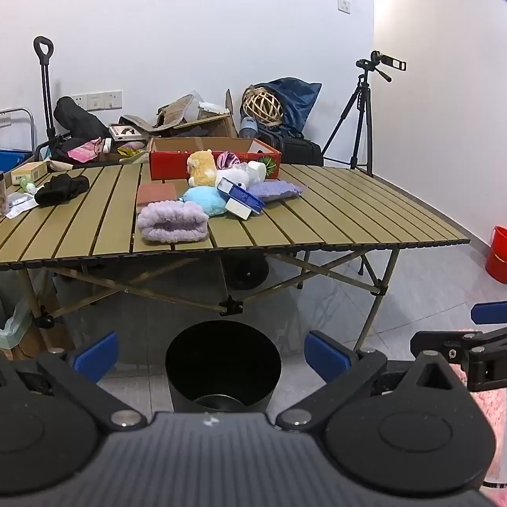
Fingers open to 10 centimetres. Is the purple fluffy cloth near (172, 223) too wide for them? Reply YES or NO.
NO

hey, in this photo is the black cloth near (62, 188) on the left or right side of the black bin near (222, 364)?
left

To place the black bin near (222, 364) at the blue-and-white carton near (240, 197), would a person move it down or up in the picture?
up

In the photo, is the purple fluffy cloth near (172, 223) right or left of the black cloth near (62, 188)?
right

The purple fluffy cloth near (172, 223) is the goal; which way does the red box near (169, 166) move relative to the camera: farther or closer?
closer

